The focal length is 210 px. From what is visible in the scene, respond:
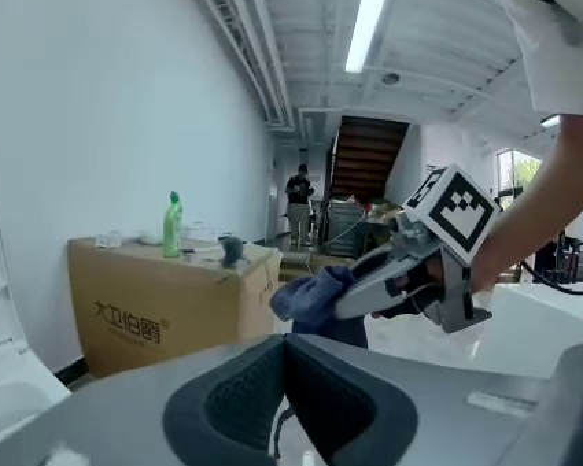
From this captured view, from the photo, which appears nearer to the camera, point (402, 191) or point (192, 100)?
point (192, 100)

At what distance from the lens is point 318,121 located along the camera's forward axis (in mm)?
3333

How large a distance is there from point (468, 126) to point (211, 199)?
4.06 meters

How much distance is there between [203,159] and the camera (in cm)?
162.7

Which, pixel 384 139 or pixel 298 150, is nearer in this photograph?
pixel 384 139

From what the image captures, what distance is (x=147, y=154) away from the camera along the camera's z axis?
1.01m

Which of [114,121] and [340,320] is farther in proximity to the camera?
[114,121]

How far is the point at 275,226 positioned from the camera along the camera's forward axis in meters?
4.37

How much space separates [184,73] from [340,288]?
173.3cm

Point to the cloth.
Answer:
(312,295)

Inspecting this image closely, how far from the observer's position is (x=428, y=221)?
17.2 centimetres

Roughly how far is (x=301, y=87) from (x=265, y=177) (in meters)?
1.58

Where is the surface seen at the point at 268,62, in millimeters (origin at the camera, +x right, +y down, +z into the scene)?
(-250, -1927, 1937)

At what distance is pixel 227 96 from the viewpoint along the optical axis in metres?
1.84

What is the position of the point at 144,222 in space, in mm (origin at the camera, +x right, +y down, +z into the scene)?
(-866, -61, 1069)

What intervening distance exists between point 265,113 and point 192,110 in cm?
200.6

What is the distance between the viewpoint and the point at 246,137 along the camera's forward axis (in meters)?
2.49

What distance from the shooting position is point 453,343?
1.26m
